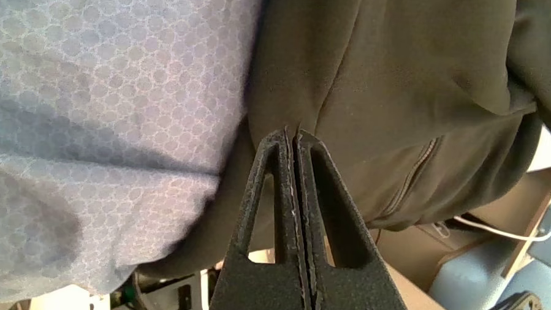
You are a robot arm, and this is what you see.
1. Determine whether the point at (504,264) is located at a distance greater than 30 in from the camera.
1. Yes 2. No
1
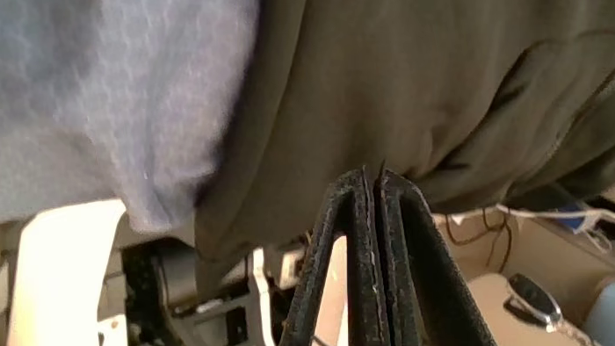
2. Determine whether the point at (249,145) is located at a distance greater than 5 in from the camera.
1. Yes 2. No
1
